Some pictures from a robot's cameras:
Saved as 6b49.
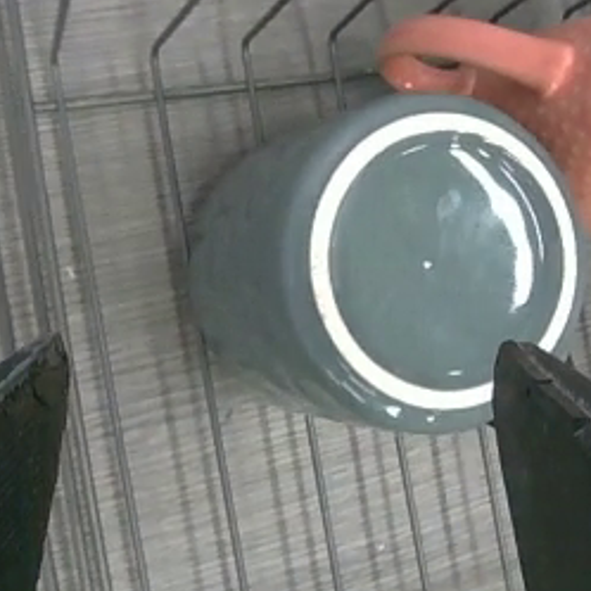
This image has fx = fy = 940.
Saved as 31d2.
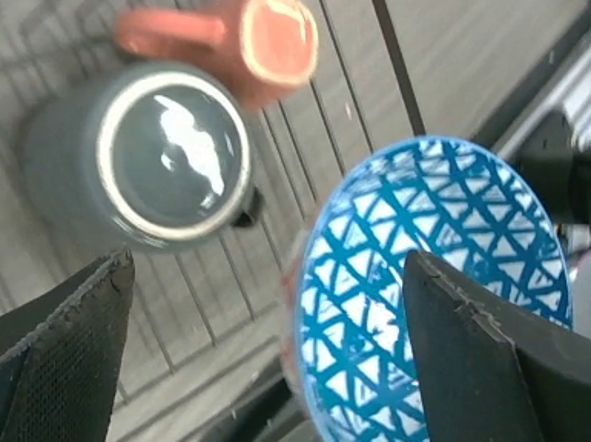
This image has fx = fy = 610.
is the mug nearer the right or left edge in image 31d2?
left
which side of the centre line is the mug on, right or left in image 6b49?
right
